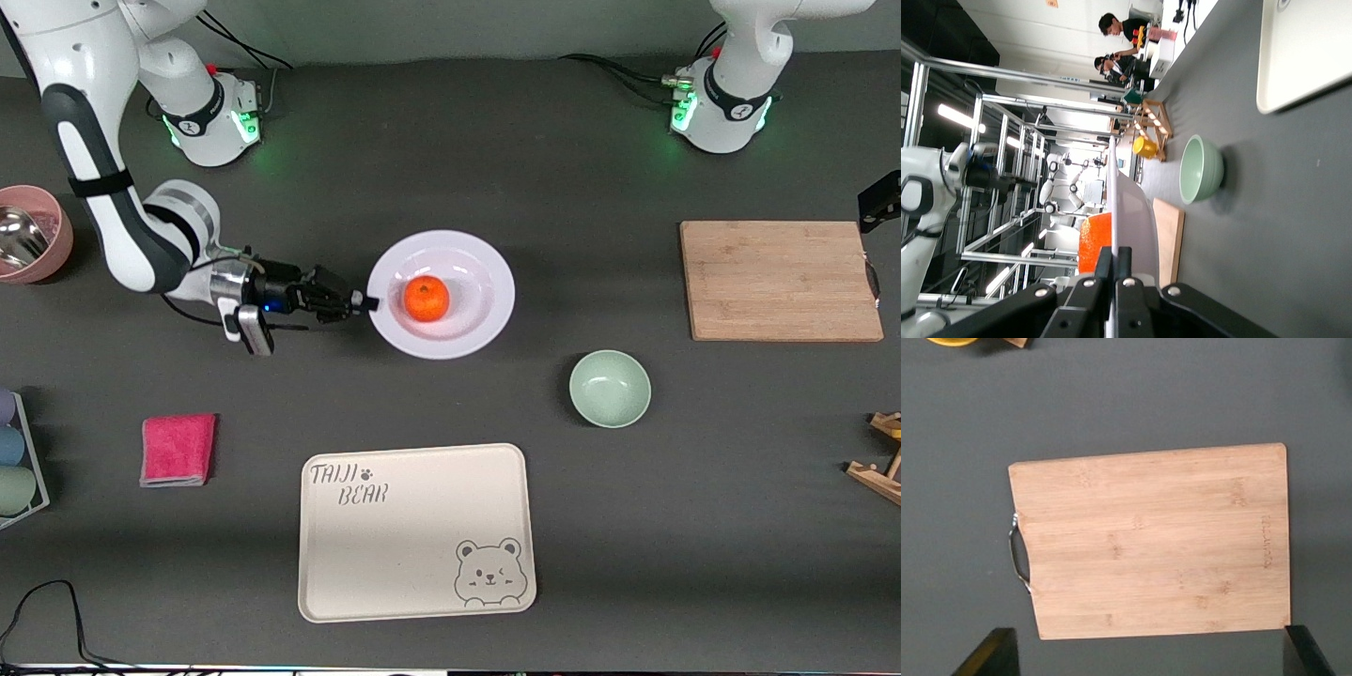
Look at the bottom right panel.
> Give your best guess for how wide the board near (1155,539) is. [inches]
12.8in
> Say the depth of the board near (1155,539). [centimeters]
55.6cm
